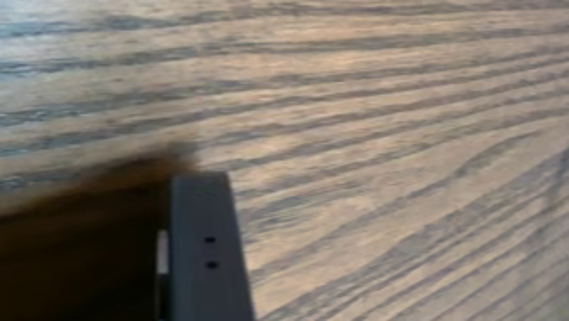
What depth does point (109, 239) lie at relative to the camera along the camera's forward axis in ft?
0.26

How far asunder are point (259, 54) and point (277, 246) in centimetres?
3.6

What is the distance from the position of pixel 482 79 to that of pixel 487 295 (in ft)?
0.25

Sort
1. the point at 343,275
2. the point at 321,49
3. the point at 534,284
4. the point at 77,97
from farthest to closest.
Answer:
1. the point at 534,284
2. the point at 343,275
3. the point at 321,49
4. the point at 77,97

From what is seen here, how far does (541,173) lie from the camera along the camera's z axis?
164 mm

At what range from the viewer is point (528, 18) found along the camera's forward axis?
12.9cm

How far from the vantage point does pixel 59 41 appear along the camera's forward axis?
6.4 centimetres

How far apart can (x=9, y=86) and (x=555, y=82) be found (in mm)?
128

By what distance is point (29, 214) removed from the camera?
0.07 m

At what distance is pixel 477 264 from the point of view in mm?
162

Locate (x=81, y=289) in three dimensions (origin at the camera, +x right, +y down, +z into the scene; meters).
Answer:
(-0.029, 0.018, 0.078)

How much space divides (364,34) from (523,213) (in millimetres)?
94

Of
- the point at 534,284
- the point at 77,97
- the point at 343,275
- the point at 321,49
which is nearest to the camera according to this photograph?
the point at 77,97

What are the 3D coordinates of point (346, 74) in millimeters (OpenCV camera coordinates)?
(10, -14, 98)

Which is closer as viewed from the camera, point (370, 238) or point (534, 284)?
point (370, 238)

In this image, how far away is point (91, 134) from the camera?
0.07m

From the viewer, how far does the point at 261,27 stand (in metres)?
0.08

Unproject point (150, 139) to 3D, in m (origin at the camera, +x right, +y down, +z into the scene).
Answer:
(-0.018, -0.003, 0.077)

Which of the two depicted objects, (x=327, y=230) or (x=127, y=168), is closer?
(x=127, y=168)

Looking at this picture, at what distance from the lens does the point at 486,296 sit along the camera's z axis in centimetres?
17.4

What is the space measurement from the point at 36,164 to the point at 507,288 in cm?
15.4

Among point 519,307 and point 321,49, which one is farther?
point 519,307

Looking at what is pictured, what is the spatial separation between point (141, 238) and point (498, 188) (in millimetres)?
100
